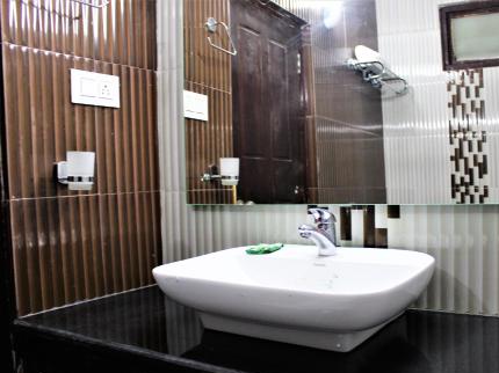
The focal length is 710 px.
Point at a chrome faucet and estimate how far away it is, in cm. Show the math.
Location: (322, 232)
Edges: (315, 207), (328, 255)
Span in pixels = √((328 − 315)² + (255 − 207)²) = 50 px
True span ≈ 10.6 cm
Distance from the camera = focal length × true span ÷ span in pixels = 710 × 10.6 ÷ 50 = 150.5 cm
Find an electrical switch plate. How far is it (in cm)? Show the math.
Location: (94, 89)
Edges: (71, 82), (118, 95)
Span in pixels = √((118 − 71)² + (95 − 82)²) = 49 px
True span ≈ 11.7 cm
Distance from the camera = focal length × true span ÷ span in pixels = 710 × 11.7 ÷ 49 = 169.5 cm
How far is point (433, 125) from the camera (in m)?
1.476
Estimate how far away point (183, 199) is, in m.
1.829
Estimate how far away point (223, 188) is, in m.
1.759
